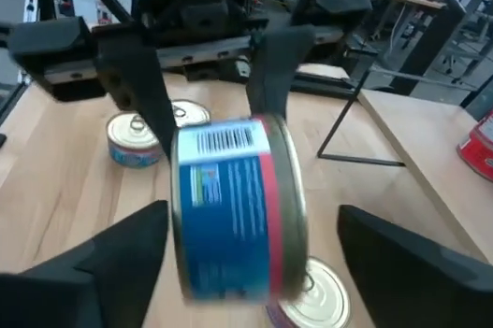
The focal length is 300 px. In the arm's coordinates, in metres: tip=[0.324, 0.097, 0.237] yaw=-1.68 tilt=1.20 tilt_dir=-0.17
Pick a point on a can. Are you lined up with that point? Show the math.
Can: at (239, 224)
Where the gripper would land if lowered vertically: (256, 213)
Gap right in the image ≈ -0.007 m
Gap up in the image ≈ -0.008 m
Image right, in the arm's axes = (cos(yaw), sin(yaw)) = (cos(-1.68), sin(-1.68)) = (-0.109, -0.994)
Image up, in the arm's axes = (-sin(yaw), cos(yaw)) = (0.994, -0.109)
Move = gap right × image right + gap up × image up = -0.007 × (-0.109, -0.994) + (-0.008) × (0.994, -0.109) = (-0.007, 0.008) m
New position = tip + move = (0.324, 0.097) + (-0.007, 0.008) = (0.317, 0.105) m
Length of the move = √((-0.007)² + 0.008²) = 0.011 m
Lined up (within 0.02 m)? 0.011 < 0.02, so yes
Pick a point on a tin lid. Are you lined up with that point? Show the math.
Tin lid: at (129, 132)
Where the gripper would land if lowered vertically: (256, 213)
Gap right in the image ≈ -0.123 m
Gap up in the image ≈ 0.282 m
Image right, in the arm's axes = (cos(yaw), sin(yaw)) = (cos(-1.68), sin(-1.68)) = (-0.109, -0.994)
Image up, in the arm's axes = (-sin(yaw), cos(yaw)) = (0.994, -0.109)
Move = gap right × image right + gap up × image up = -0.123 × (-0.109, -0.994) + 0.282 × (0.994, -0.109) = (0.294, 0.092) m
New position = tip + move = (0.324, 0.097) + (0.294, 0.092) = (0.618, 0.189) m
Length of the move = √(0.294² + 0.092²) = 0.308 m
Lined up (within 0.02 m)? 0.308 ≥ 0.02, so no
